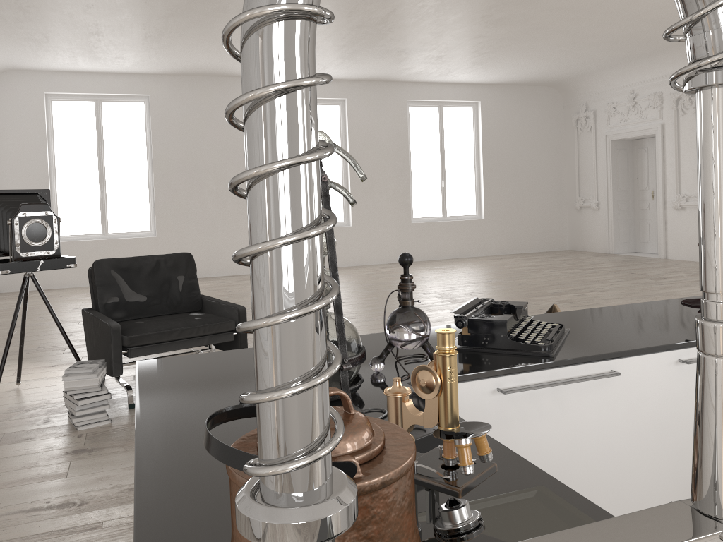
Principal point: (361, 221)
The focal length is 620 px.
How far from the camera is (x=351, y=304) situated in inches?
319

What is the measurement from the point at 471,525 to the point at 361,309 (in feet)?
23.0

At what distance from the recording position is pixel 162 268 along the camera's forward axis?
507 cm

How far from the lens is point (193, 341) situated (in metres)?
4.39

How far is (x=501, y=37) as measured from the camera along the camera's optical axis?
32.2 ft

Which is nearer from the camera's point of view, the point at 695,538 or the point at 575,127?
the point at 695,538

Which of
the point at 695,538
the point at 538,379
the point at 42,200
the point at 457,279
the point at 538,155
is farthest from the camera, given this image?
the point at 538,155

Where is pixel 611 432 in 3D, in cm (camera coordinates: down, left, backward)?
(59, -70, -175)

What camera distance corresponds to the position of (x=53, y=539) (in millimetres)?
2556

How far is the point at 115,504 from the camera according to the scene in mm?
2842

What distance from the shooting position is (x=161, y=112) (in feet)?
37.9

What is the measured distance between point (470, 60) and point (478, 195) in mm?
3601

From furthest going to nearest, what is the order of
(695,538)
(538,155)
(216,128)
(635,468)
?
(538,155)
(216,128)
(635,468)
(695,538)

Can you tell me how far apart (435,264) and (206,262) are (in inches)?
178

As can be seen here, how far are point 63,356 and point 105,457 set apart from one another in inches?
109

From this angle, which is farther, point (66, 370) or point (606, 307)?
point (66, 370)

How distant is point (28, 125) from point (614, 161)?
37.5 ft

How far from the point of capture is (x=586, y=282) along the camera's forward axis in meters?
9.23

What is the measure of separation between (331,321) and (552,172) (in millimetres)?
13916

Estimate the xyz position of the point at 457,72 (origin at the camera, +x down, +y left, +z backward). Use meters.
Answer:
(-2.96, -1.91, -12.40)

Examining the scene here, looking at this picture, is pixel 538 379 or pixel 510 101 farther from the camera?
pixel 510 101

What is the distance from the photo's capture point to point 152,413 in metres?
1.37

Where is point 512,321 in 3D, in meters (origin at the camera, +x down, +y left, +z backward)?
(0.30, -0.45, -1.86)
